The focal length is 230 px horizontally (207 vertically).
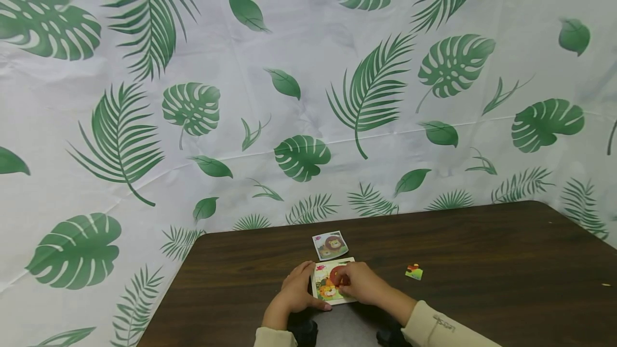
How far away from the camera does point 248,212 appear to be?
0.691 meters

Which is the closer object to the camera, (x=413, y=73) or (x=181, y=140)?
(x=413, y=73)

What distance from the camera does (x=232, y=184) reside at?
64.7 cm

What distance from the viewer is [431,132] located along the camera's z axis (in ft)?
1.900

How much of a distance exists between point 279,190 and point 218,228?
24.6 centimetres

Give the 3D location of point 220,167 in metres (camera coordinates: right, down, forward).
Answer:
(-0.226, -0.019, 0.612)

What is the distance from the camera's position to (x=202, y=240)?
700mm

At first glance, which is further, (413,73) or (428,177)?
(428,177)

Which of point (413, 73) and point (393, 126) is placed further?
point (393, 126)

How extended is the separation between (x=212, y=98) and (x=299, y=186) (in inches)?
12.98

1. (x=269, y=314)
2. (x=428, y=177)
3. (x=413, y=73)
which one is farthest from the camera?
(x=428, y=177)

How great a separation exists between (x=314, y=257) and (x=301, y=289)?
140 millimetres

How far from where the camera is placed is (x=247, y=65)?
0.497 meters

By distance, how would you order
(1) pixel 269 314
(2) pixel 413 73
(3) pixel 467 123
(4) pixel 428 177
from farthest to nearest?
1. (4) pixel 428 177
2. (3) pixel 467 123
3. (2) pixel 413 73
4. (1) pixel 269 314

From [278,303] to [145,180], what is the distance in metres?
0.421

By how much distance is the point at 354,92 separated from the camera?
530 millimetres

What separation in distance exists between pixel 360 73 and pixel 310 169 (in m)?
0.281

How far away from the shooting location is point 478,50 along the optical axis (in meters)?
0.487

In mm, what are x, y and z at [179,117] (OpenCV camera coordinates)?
(-303, -151, 552)

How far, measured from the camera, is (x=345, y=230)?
655mm

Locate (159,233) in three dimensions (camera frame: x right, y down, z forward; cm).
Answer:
(-36.7, 16.5, 57.9)

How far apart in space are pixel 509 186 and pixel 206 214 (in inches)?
34.74

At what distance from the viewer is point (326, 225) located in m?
0.691
